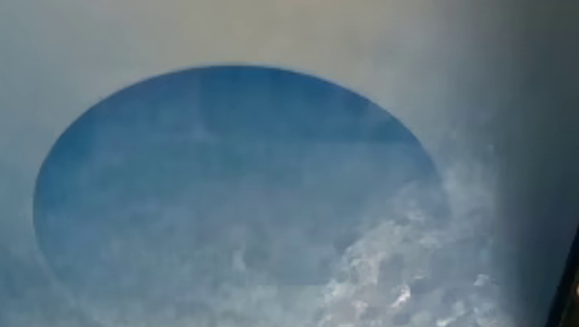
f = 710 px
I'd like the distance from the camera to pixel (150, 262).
79 mm
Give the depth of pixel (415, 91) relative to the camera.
68 mm
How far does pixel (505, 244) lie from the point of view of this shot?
80 mm
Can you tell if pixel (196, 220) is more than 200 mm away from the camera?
Nope
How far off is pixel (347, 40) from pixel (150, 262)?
34 mm
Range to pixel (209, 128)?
69 mm
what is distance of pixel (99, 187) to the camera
73 mm
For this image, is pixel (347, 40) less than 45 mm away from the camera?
Nope
